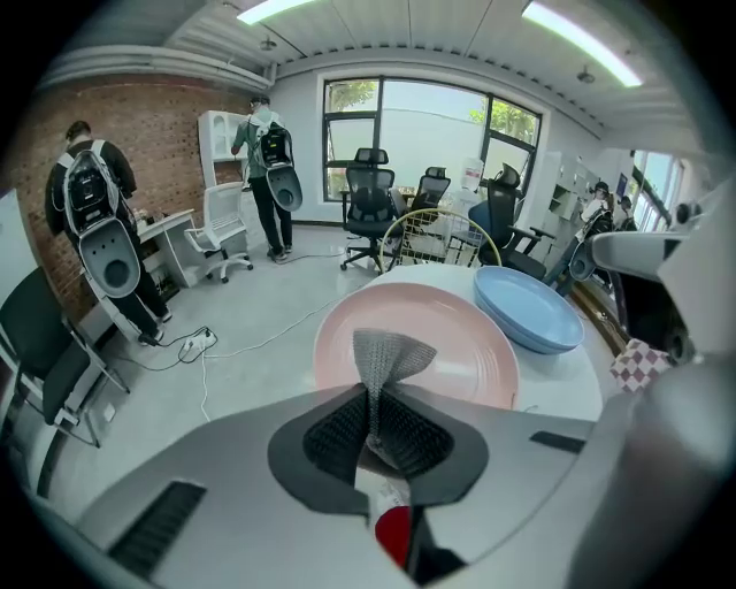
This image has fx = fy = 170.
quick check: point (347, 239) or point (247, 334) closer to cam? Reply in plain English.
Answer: Between point (347, 239) and point (247, 334), the one more in the foreground is point (247, 334).
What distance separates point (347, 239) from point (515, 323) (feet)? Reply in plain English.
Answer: The distance separating point (347, 239) and point (515, 323) is roughly 7.8 ft.
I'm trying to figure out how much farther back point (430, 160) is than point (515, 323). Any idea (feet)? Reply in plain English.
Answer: The range offset of point (430, 160) beyond point (515, 323) is 6.5 ft.
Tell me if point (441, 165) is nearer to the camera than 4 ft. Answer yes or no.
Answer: No.
